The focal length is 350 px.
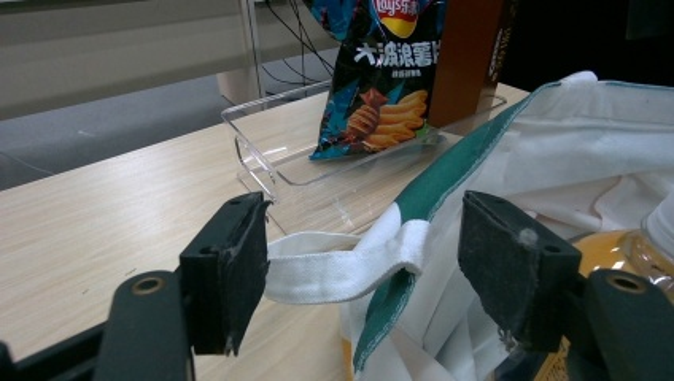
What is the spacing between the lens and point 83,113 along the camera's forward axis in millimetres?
1886

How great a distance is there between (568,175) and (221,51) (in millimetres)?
1517

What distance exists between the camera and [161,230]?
0.32 metres

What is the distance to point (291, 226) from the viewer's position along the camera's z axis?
0.33 metres

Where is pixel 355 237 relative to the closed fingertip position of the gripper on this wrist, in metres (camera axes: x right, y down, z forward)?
(0.006, 0.031, 0.178)

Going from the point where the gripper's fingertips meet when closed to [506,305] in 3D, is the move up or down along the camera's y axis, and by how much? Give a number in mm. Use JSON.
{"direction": "down", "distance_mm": 19}

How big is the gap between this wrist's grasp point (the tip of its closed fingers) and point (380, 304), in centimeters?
3.9

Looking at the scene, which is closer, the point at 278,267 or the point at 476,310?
the point at 278,267

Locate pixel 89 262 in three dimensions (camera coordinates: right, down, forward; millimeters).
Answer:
(-210, 61, 291)

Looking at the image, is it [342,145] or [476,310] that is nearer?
[476,310]

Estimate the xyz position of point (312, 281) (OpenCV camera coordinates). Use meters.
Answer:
(-0.011, 0.043, 0.162)

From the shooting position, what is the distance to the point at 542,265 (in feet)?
0.23

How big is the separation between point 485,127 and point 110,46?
1462 mm

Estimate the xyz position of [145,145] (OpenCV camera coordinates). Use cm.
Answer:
(-91.5, -22.0, 164.5)

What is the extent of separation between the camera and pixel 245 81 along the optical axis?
5.629 ft

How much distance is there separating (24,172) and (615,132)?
194.4 centimetres

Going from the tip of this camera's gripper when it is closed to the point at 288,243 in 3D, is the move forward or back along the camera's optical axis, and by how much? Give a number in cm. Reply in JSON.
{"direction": "forward", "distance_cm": 12.6}

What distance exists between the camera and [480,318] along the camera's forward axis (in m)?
0.24

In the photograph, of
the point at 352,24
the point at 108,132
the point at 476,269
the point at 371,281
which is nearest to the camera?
the point at 476,269

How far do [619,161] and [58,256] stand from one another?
457 millimetres

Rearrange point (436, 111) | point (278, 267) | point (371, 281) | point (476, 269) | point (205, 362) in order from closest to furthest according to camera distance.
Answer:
point (476, 269) → point (371, 281) → point (278, 267) → point (205, 362) → point (436, 111)

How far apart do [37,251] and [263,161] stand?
217mm

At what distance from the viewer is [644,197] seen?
0.27 m

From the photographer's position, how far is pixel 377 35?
31.3cm

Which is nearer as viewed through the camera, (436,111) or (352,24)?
(352,24)

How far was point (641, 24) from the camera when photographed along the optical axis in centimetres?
24.2

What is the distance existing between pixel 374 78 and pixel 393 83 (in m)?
0.02
